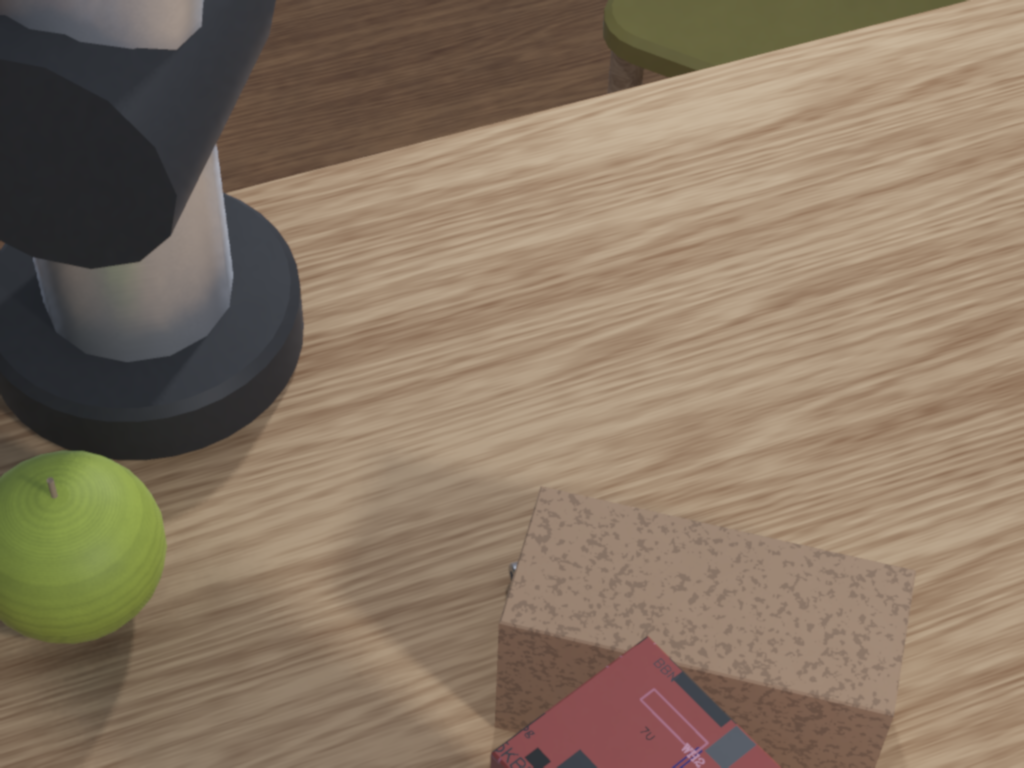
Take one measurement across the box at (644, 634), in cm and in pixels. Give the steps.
Real size ≈ 14.1 cm
Edges: (505, 604), (897, 691)
Apparent size = √((897 - 505)² + (691 - 604)²) = 402 px
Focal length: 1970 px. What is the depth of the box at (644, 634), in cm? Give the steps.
Distance = focal length × real size / apparent size = 1970 × 14.1 / 402 = 69.1 cm
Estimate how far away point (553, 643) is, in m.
0.698
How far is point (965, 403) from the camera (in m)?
0.863
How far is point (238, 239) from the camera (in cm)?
86.5
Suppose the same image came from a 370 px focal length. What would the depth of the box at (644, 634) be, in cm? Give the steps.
Distance = focal length × real size / apparent size = 370 × 14.1 / 402 = 13.0 cm
